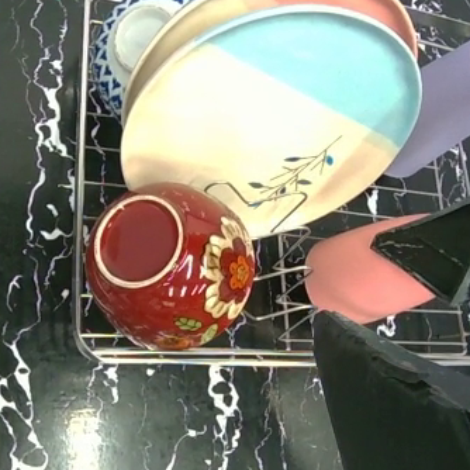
| the red bowl located at (169,252) width across | 10.7 cm |
| true distance the blue-white patterned bowl located at (138,17) to the red bowl located at (169,252) | 17.7 cm |
| camera-to-blue-white patterned bowl located at (138,17) distance | 38.3 cm |
